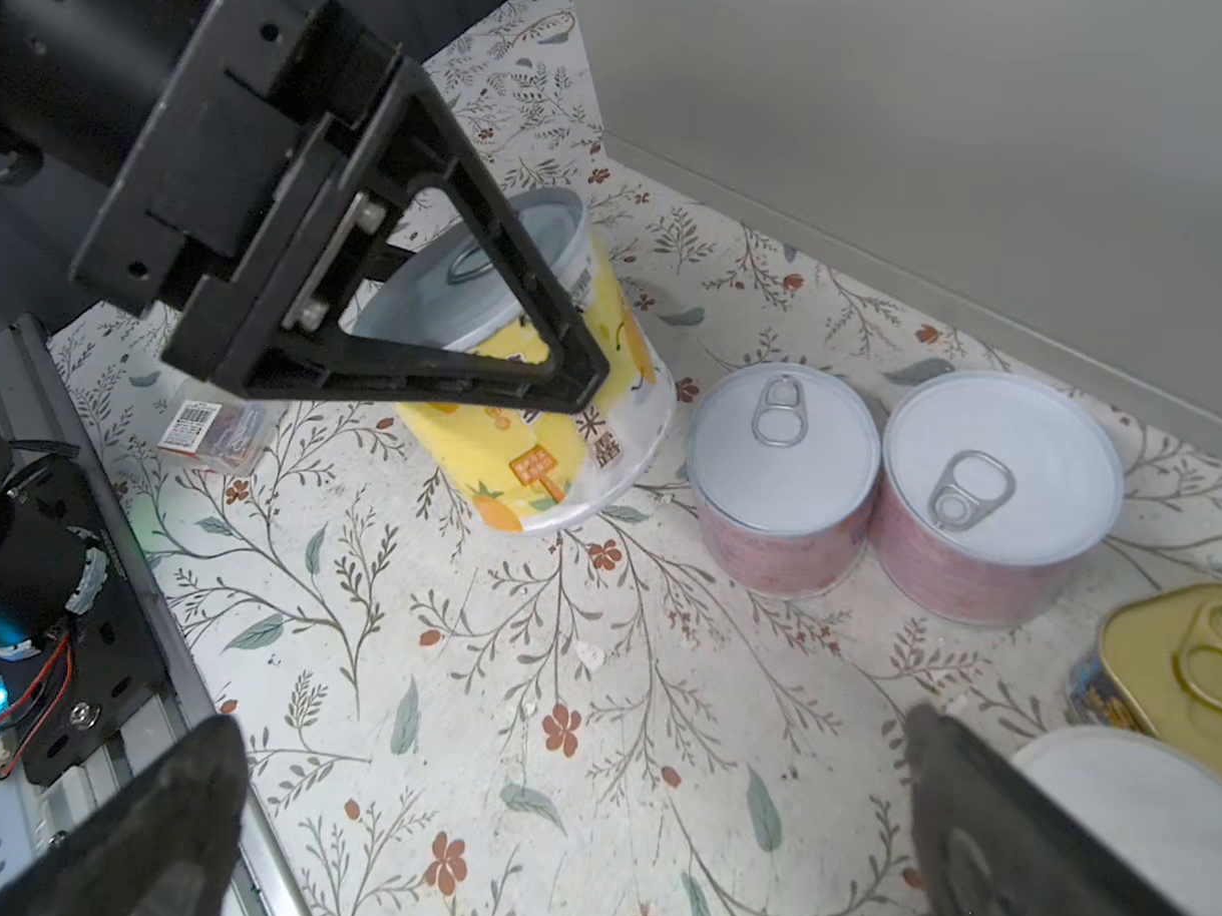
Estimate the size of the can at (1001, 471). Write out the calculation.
Actual size ≈ 9.1 cm
Edge pixels: (905, 593), (1062, 395)
Apparent size = sqrt((1062 - 905)^2 + (593 - 395)^2) = 253 px
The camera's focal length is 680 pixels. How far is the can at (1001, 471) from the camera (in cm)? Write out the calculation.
Distance = focal length * actual size / apparent size = 680 * 9.1 / 253 = 24.5 cm
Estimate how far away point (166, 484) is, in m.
0.426
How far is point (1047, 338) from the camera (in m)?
0.311
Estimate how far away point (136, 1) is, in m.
0.126
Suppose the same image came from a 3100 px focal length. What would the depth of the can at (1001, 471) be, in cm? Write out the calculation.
Distance = focal length * actual size / apparent size = 3100 * 9.1 / 253 = 111.5 cm
